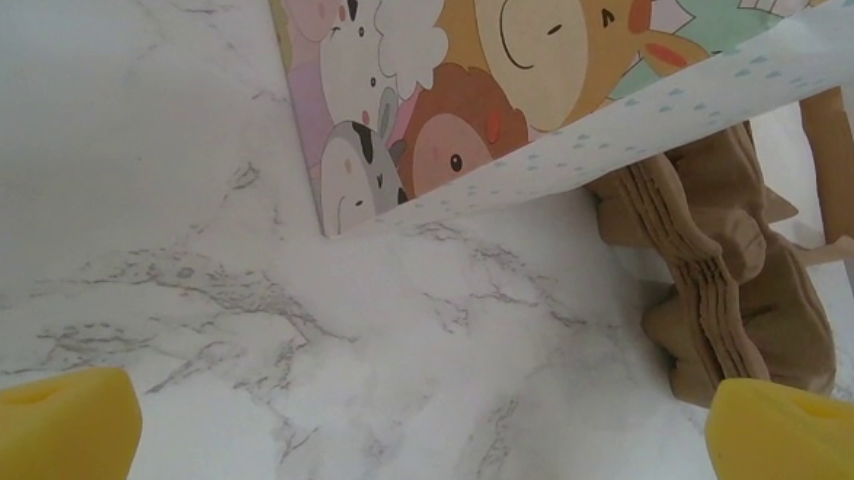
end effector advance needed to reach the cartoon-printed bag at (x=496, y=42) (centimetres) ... 8.9
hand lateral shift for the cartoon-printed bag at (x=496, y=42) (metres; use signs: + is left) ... -0.018
